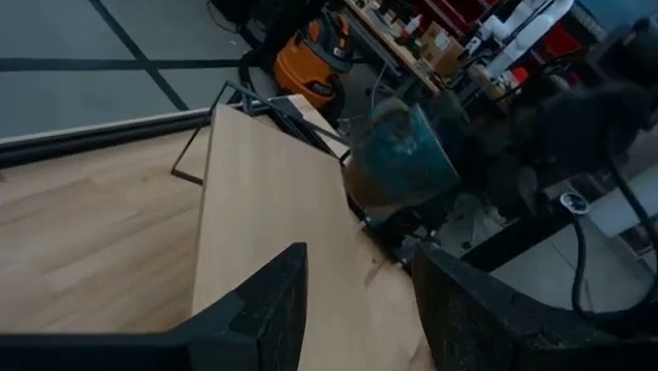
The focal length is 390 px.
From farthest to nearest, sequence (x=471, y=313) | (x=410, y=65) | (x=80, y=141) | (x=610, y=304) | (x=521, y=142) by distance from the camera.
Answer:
(x=610, y=304) → (x=410, y=65) → (x=80, y=141) → (x=521, y=142) → (x=471, y=313)

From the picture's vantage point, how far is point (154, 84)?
1.99 m

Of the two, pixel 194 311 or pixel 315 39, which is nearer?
pixel 194 311

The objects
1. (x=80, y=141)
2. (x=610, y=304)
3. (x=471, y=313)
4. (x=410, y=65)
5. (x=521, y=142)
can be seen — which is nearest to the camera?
(x=471, y=313)

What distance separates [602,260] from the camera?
16.047 feet

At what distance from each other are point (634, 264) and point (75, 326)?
673.3cm

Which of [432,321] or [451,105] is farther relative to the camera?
[451,105]

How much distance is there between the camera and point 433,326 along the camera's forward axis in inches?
3.53

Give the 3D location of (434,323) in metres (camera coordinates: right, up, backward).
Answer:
(0.025, -0.032, -0.089)

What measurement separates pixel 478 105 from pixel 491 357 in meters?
2.81

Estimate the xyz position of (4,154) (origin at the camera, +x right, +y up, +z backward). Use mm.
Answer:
(-350, 33, -413)

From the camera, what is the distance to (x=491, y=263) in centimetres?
195.0

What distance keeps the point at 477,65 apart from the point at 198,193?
7.695 ft

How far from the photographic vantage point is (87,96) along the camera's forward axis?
1.66m

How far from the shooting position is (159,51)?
2.18 m

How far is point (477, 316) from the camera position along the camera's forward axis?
69 mm

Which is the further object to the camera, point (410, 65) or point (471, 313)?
point (410, 65)

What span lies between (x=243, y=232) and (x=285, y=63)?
244.9cm

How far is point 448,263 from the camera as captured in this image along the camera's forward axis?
0.09 meters

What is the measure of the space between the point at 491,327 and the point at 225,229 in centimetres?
32.7

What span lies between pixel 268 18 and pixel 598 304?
4.22 m

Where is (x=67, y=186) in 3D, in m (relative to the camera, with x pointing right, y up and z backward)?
(-0.306, -0.002, -0.448)

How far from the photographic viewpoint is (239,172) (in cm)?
42.9
